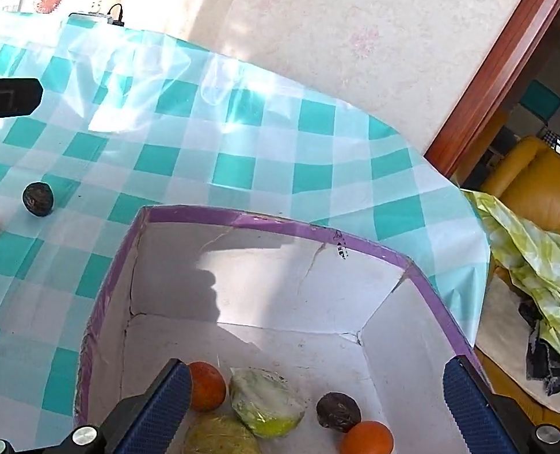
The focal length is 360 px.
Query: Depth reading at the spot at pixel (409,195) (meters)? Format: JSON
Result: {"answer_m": 0.401}
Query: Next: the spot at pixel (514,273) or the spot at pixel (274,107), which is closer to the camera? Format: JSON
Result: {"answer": "spot at pixel (274,107)"}
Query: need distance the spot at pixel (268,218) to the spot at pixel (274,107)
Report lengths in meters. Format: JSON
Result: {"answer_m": 0.320}
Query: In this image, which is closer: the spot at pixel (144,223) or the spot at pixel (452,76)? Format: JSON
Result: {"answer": "spot at pixel (144,223)"}
